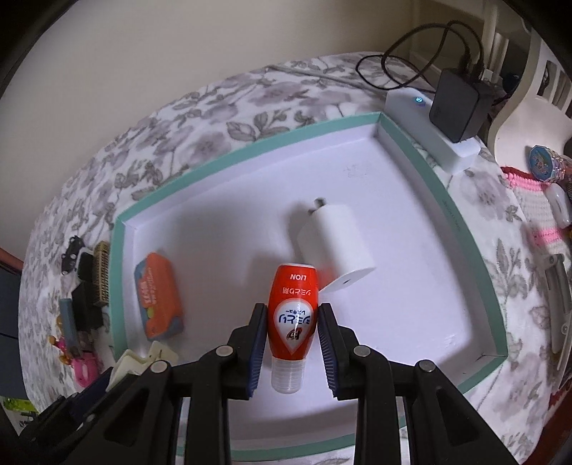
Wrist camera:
<question>How far is the surface at (x=185, y=214) from me, looking through this camera? Answer in cm. Use a full sentence.</question>
<answer>In camera coordinates, the surface at (x=185, y=214) has a depth of 19.2 cm.</answer>
<question>does the camera sit more than 33 cm from the surface at (x=427, y=171)
(yes/no)</question>
<answer>No</answer>
<question>What is the distance between the camera and the surface at (x=425, y=206)? Answer in cm. Use a full sentence.</question>
<answer>The depth of the surface at (x=425, y=206) is 15.2 cm.</answer>
<question>Which object lies further away from the lens, the surface at (x=280, y=420) or the surface at (x=366, y=180)? Use a full sentence.</question>
<answer>Seen from the camera, of the surface at (x=280, y=420) and the surface at (x=366, y=180) the further one is the surface at (x=366, y=180).</answer>
<question>Need depth of the surface at (x=353, y=191) from the camera. Answer in cm. Use a full sentence.</question>
<answer>From where the picture was taken, the surface at (x=353, y=191) is about 16.9 cm away.</answer>
